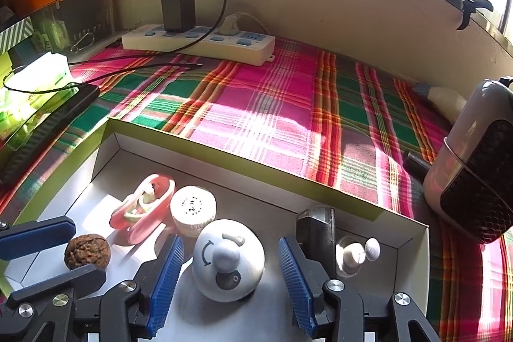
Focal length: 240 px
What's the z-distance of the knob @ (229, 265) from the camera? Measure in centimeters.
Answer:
11.1 centimeters
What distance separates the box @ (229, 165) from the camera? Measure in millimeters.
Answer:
146 millimeters
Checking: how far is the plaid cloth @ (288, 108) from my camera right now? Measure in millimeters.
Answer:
230 millimeters
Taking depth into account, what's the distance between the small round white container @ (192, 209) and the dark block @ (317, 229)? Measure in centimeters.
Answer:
7.0 centimeters
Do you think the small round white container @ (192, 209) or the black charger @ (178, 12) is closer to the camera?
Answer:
The small round white container
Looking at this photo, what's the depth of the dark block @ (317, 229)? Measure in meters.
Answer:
0.117 meters
